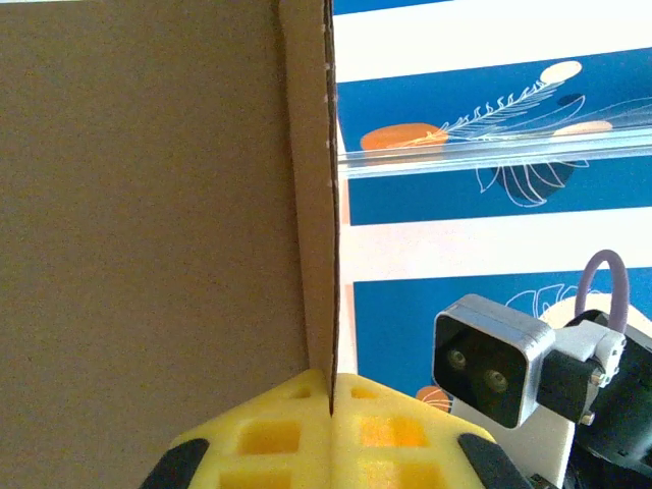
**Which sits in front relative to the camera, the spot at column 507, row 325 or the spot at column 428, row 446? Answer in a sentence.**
It's the spot at column 428, row 446.

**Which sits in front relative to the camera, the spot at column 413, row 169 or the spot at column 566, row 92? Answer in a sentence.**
It's the spot at column 566, row 92.

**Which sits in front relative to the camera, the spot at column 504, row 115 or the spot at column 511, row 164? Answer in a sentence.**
It's the spot at column 504, row 115.

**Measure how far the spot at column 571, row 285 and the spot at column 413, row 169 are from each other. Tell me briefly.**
About 14.3 inches.

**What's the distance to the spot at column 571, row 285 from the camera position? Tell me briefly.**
Maybe 28.8 inches.

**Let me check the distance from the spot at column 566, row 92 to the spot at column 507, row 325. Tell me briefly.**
22.6 inches

